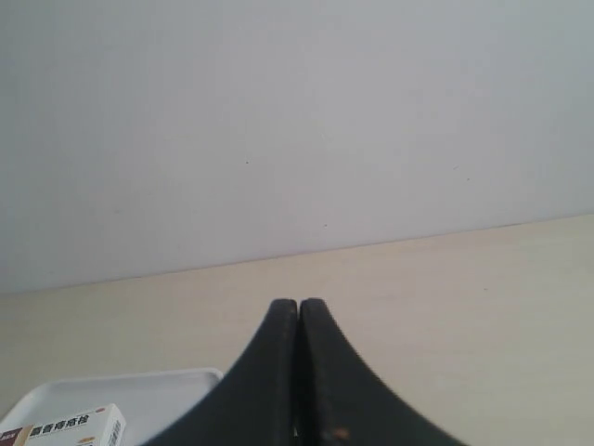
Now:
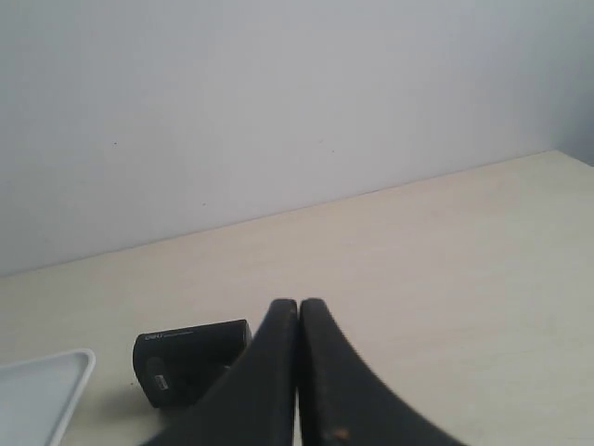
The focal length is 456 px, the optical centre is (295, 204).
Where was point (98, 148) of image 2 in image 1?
[233, 167]
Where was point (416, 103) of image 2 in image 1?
[575, 134]
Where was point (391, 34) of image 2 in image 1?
[552, 59]
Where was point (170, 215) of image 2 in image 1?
[293, 233]
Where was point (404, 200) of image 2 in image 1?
[551, 242]
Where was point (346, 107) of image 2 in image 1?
[490, 136]
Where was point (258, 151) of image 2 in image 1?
[387, 178]
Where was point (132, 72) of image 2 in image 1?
[270, 97]
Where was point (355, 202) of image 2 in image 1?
[490, 238]
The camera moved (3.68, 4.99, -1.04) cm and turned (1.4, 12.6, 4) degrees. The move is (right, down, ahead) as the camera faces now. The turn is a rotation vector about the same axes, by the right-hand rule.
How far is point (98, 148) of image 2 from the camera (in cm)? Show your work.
Match in image 1: (233, 167)
Lens distortion: small
Without the rotation = (233, 167) rotated by (-1.4, -12.6, -4) degrees = (124, 185)
Shift in y = 185 - 148 = 37 px
Pixels from centre = 185 - 204 = -19 px
Depth = (focal length * move down - pixels from centre * move ahead) / shift = (456 * 4.99 - (-19) * (-1.04)) / 37 = (2275.44 - 19.76) / 37 = 2255.68 / 37 = 61.0 cm
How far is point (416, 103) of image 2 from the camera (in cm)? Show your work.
Match in image 1: (575, 134)
Lens distortion: small
Without the rotation = (575, 134) rotated by (-1.4, -12.6, -4) degrees = (447, 138)
Shift in y = 138 - 103 = 35 px
Pixels from centre = 138 - 204 = -66 px
Depth = (focal length * move down - pixels from centre * move ahead) / shift = (456 * 4.99 - (-66) * (-1.04)) / 35 = (2275.44 - 68.64) / 35 = 2206.8 / 35 = 63.1 cm
